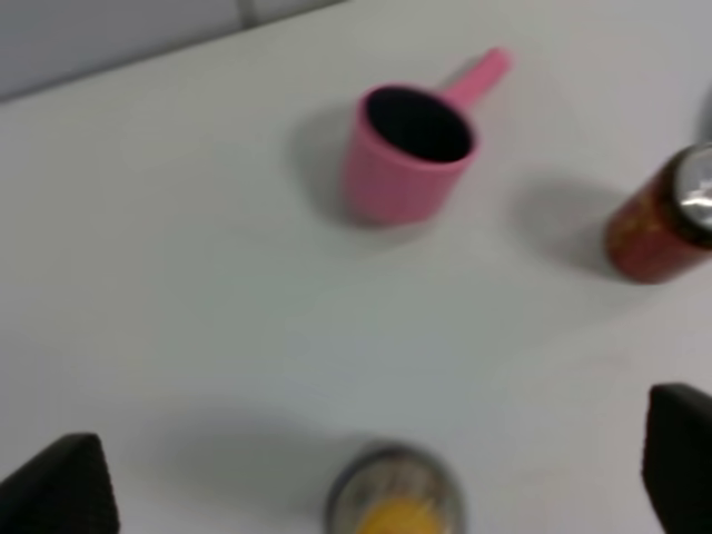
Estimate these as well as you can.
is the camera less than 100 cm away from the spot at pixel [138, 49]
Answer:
Yep
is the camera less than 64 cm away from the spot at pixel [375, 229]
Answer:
Yep
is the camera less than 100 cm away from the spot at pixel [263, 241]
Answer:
Yep
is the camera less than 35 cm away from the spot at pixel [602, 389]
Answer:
Nope
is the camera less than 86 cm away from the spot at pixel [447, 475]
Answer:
Yep
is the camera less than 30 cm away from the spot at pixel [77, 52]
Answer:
Nope
